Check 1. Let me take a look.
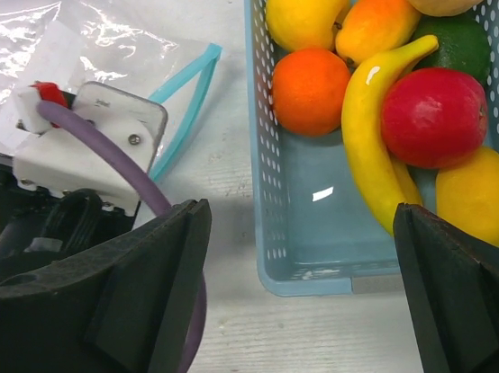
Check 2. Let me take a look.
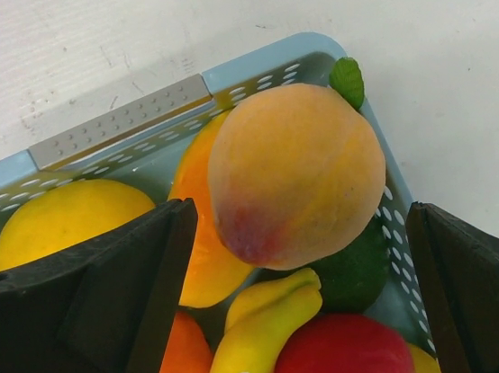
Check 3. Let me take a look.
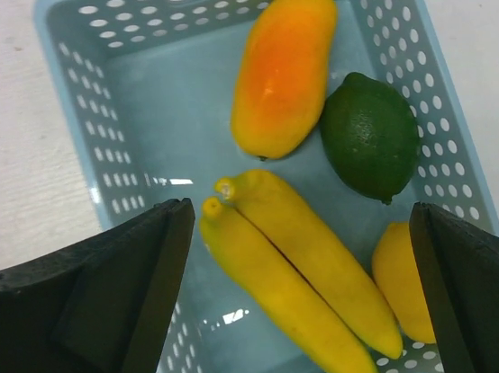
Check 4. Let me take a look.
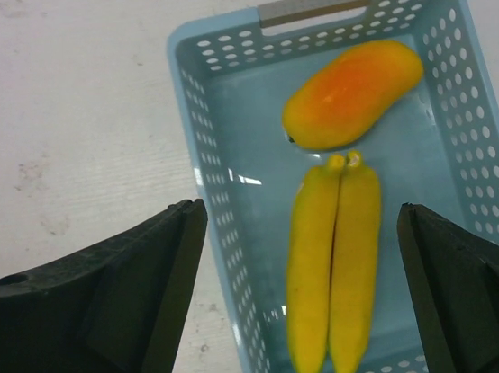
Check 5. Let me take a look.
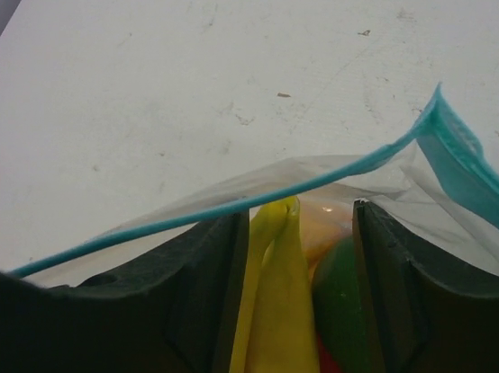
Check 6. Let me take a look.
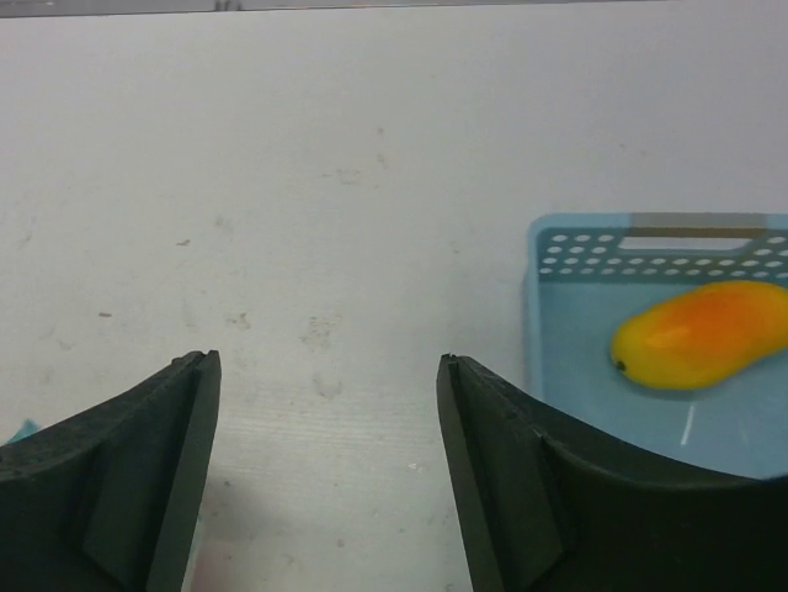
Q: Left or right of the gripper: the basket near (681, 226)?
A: right
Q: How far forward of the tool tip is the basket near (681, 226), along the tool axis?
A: 0.166 m
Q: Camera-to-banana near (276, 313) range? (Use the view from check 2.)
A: 0.190 m
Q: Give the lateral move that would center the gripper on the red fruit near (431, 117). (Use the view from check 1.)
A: 0.087 m right
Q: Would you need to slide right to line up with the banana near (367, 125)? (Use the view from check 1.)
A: yes
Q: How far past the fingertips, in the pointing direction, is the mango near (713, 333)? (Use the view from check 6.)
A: 0.114 m
